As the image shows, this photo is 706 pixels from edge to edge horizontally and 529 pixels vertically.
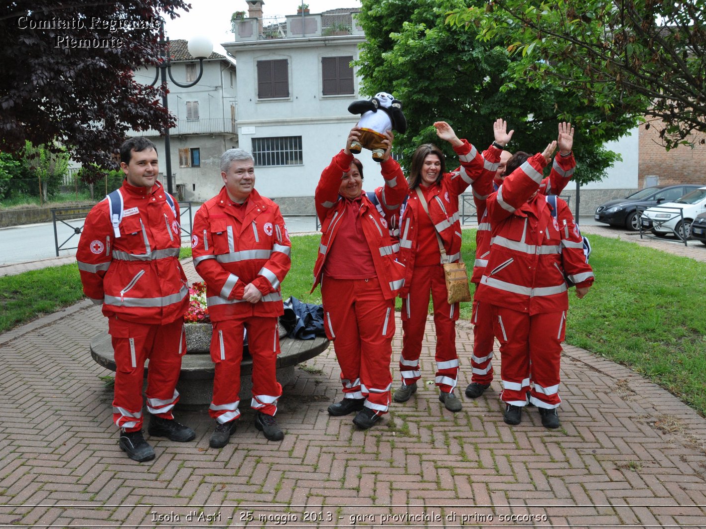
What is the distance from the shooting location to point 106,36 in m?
7.64

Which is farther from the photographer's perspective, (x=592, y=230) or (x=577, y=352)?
(x=592, y=230)

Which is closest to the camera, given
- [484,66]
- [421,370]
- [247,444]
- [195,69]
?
[247,444]

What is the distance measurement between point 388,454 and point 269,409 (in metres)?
0.94

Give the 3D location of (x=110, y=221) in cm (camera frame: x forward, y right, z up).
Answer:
(392, -164, 29)

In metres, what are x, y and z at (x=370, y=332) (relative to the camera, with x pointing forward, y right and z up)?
(4.31, 0.13, -0.51)

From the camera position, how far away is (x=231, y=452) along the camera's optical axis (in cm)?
404

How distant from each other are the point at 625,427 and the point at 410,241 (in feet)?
7.09

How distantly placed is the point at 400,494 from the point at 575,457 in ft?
4.27

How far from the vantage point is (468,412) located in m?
4.71

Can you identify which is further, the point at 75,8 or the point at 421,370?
the point at 75,8

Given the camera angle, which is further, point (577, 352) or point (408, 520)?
point (577, 352)

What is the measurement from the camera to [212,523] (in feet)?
10.6

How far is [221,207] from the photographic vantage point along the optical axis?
4.16 m

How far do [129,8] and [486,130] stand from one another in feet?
20.7

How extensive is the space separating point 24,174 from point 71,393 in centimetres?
2932

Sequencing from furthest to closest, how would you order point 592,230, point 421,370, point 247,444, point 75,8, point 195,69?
point 195,69 > point 592,230 > point 75,8 > point 421,370 > point 247,444

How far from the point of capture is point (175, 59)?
37385mm

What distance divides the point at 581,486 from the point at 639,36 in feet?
11.5

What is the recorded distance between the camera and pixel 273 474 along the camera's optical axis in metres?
3.74

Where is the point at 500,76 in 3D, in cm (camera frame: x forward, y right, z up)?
(959, 245, 310)

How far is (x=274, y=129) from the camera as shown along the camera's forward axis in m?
29.3

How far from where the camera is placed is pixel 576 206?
19129mm
